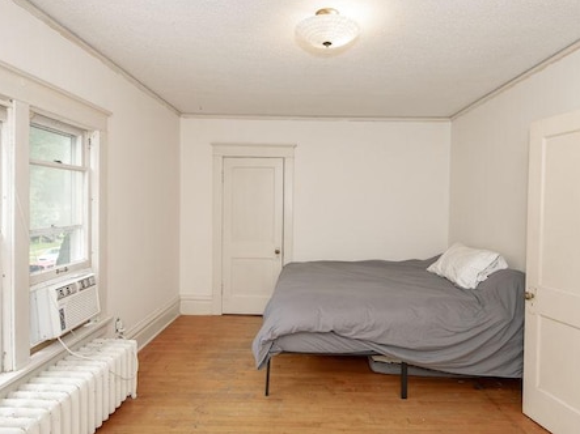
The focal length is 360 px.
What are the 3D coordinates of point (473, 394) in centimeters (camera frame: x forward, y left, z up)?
(265, -136, -131)

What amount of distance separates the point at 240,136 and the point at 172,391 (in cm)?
291

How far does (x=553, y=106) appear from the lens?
2501mm

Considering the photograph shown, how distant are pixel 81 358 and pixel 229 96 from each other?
2588 mm

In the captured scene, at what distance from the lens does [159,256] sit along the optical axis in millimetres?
3853

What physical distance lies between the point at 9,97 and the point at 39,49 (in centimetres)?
39

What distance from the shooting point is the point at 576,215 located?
1980 mm

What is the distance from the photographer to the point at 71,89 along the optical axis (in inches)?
92.2

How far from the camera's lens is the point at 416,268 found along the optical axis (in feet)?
12.5

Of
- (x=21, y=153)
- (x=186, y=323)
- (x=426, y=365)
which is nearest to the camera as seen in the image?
(x=21, y=153)

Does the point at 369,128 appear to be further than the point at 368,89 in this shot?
Yes

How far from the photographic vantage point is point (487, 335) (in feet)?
8.21

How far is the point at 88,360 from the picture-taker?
7.28 ft

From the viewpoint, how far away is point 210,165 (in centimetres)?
452

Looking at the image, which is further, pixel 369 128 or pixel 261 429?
pixel 369 128

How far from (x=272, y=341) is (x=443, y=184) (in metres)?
3.10

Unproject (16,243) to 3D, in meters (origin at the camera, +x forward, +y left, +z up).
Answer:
(1.93, 1.43, -0.14)

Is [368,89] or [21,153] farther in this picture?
[368,89]

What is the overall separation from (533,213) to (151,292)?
335 centimetres

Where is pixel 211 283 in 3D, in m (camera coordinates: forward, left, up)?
(4.55, 0.97, -0.82)

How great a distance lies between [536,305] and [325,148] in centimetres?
288

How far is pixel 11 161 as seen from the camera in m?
1.91

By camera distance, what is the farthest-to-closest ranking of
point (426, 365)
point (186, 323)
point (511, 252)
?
point (186, 323)
point (511, 252)
point (426, 365)
